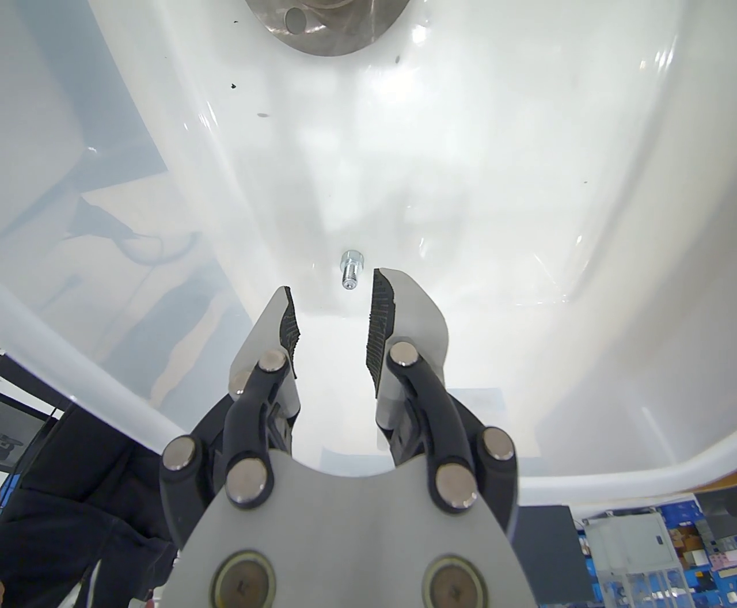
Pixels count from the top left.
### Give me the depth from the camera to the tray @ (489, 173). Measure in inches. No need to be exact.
About 5 in.

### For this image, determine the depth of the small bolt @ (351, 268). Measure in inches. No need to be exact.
About 6 in.

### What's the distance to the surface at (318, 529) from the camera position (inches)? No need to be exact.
About 2 in.

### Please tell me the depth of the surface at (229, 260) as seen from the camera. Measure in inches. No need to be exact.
About 6 in.

